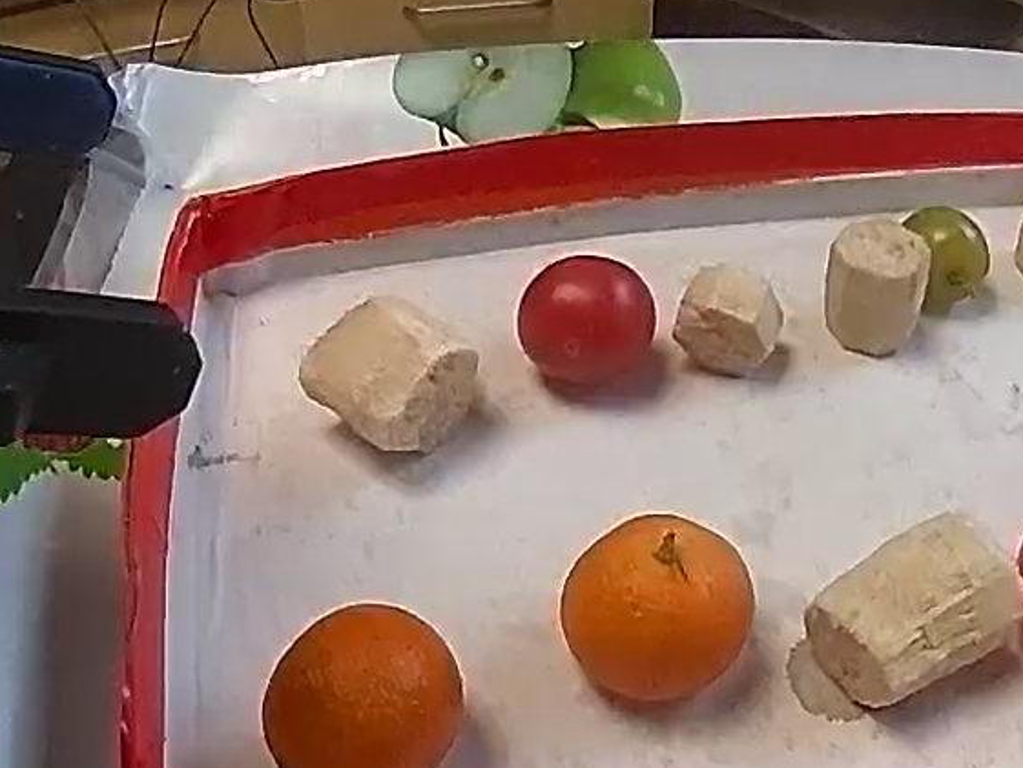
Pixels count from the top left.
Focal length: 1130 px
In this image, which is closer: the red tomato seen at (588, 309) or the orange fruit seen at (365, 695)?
The orange fruit
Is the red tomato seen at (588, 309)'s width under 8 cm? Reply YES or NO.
YES
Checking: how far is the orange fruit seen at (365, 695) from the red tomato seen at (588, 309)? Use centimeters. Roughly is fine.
11 cm
